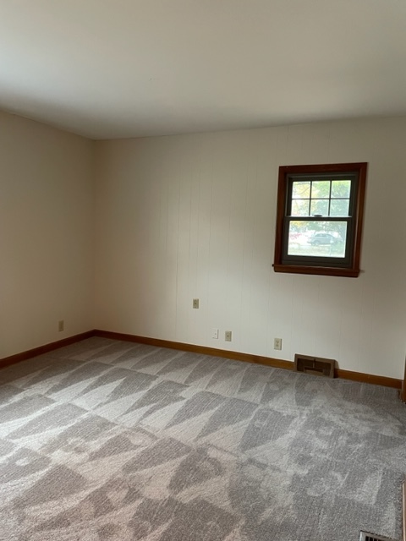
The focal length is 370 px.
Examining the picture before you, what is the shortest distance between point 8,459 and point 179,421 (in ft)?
3.61

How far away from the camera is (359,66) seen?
2.28 m

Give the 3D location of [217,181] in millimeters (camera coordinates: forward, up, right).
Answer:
(4008, 955, 158)

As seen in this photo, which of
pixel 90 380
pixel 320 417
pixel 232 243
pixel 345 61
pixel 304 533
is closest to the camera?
pixel 304 533

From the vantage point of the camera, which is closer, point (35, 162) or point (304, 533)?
point (304, 533)

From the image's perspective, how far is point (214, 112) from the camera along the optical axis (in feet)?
10.9

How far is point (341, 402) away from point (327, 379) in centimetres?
50

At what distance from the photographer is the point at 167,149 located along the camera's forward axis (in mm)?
4246

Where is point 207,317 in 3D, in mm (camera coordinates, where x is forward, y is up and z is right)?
(4188, -525, 52)

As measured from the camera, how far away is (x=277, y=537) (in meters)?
1.70

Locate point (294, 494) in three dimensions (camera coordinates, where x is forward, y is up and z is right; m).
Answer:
(1.99, -1.19, 0.49)

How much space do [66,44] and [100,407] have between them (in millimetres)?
2466

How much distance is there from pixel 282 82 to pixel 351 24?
773mm

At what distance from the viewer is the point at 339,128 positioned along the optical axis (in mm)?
3490

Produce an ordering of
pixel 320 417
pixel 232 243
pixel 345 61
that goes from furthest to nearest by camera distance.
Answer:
pixel 232 243 → pixel 320 417 → pixel 345 61

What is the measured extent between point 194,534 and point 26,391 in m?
2.02

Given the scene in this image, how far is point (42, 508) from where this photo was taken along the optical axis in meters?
1.83

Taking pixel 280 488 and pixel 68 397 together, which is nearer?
pixel 280 488

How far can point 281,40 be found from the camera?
6.54 feet

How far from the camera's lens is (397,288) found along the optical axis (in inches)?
133

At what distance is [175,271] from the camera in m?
4.32

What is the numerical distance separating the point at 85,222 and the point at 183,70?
2.63 metres
